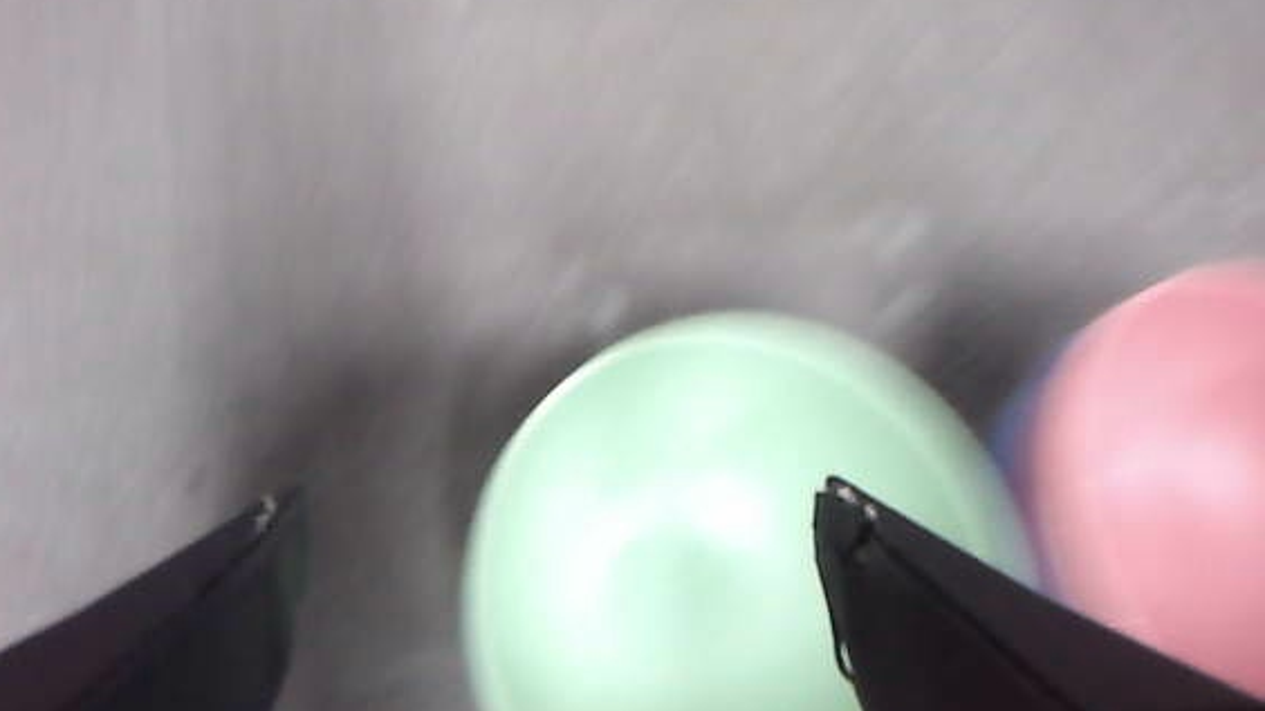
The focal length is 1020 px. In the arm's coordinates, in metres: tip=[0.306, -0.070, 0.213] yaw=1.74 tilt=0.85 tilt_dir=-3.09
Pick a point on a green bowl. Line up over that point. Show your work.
Green bowl: at (705, 566)
Going straight down, the gripper lands at: (496, 672)
Offset right in the image ≈ 0.072 m
Offset up in the image ≈ 0.042 m
Image right, in the arm's axes = (cos(yaw), sin(yaw)) = (cos(1.74), sin(1.74)) = (-0.168, 0.986)
Image up, in the arm's axes = (-sin(yaw), cos(yaw)) = (-0.986, -0.168)
Move = offset right × image right + offset up × image up = 0.072 × (-0.168, 0.986) + 0.042 × (-0.986, -0.168) = (-0.054, 0.064) m
Target = tip + move = (0.306, -0.070) + (-0.054, 0.064) = (0.252, -0.006) m
Length of the move = √((-0.054)² + 0.064²) = 0.084 m
Lined up already (within 0.02 m)? 0.084 ≥ 0.02, so no
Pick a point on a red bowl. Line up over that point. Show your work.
Red bowl: at (1156, 454)
Going straight down, the gripper lands at: (496, 672)
Offset right in the image ≈ 0.208 m
Offset up in the image ≈ 0.071 m
Image right, in the arm's axes = (cos(yaw), sin(yaw)) = (cos(1.74), sin(1.74)) = (-0.168, 0.986)
Image up, in the arm's axes = (-sin(yaw), cos(yaw)) = (-0.986, -0.168)
Move = offset right × image right + offset up × image up = 0.208 × (-0.168, 0.986) + 0.071 × (-0.986, -0.168) = (-0.105, 0.193) m
Target = tip + move = (0.306, -0.070) + (-0.105, 0.193) = (0.201, 0.123) m
Length of the move = √((-0.105)² + 0.193²) = 0.220 m
Lined up already (within 0.02 m)? 0.220 ≥ 0.02, so no
